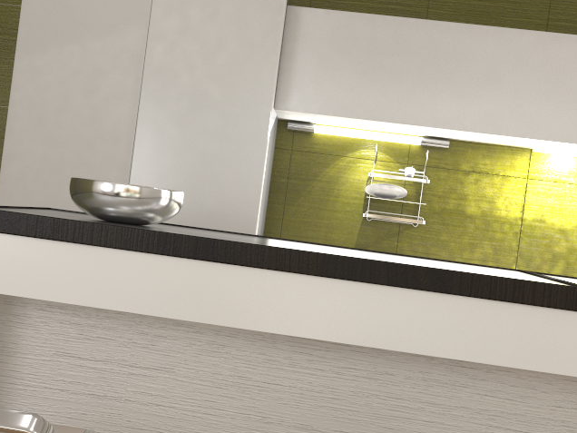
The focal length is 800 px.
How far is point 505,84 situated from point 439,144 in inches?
16.7

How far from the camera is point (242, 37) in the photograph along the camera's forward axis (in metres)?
3.19

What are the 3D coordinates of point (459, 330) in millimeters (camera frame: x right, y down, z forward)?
(378, 253, 1812)

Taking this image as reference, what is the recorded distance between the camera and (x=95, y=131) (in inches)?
126

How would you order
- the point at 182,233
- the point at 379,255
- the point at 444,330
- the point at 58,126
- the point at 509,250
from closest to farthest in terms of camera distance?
the point at 444,330, the point at 182,233, the point at 379,255, the point at 58,126, the point at 509,250

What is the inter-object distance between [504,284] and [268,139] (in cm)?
159

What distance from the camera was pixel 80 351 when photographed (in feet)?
6.74

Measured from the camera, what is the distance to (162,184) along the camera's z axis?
3200 mm

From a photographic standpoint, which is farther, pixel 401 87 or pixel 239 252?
pixel 401 87

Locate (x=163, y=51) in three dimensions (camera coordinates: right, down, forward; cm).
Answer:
(-50, -66, 320)

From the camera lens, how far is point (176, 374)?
204 cm

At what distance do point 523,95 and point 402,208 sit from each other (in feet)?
2.34

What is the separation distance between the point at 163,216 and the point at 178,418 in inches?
20.6

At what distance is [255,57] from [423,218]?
3.48 feet

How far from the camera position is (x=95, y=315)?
2054 mm

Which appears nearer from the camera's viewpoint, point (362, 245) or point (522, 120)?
point (522, 120)

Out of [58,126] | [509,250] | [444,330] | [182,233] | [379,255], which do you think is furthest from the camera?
[509,250]

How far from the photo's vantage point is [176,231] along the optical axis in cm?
210

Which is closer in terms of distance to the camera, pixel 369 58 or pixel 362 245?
pixel 369 58

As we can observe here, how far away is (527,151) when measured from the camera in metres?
3.60

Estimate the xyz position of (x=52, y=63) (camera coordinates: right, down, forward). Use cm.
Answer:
(-96, -62, 322)

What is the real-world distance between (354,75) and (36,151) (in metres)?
1.33

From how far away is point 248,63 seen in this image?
319cm
